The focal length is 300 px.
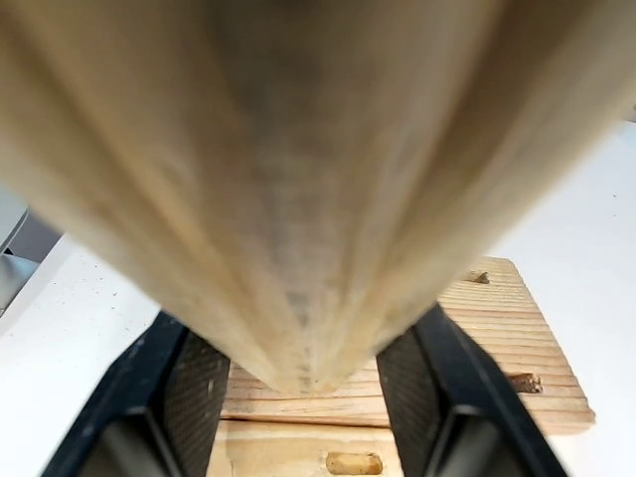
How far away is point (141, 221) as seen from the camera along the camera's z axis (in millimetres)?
49

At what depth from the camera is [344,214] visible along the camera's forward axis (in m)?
0.047

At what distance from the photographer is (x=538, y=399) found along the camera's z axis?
142 mm

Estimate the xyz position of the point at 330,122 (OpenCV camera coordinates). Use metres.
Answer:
(0.002, -0.017, 0.040)

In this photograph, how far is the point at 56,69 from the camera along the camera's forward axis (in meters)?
0.035

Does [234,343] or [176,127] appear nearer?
[176,127]

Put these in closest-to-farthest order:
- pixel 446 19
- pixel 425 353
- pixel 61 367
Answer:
pixel 446 19, pixel 425 353, pixel 61 367

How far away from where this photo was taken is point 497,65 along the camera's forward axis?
38 mm

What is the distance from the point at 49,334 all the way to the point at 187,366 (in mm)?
196

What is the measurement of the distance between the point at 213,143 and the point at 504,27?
1.53 inches

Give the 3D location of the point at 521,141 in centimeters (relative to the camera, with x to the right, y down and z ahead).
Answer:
(3.0, -1.6, 4.4)

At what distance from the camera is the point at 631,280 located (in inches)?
10.63

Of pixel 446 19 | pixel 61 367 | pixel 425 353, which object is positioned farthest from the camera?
pixel 61 367

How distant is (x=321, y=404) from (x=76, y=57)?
0.122 m

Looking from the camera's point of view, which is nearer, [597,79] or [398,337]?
[597,79]

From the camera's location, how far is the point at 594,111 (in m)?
0.044

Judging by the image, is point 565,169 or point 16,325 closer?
point 565,169

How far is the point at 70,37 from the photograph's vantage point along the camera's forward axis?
33 millimetres

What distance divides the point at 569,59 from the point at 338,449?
0.425 ft

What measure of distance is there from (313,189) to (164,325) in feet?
0.155

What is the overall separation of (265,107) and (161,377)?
5.3cm

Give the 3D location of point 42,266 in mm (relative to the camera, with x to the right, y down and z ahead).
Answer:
(-203, 9, 225)

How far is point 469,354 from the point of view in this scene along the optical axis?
61 mm
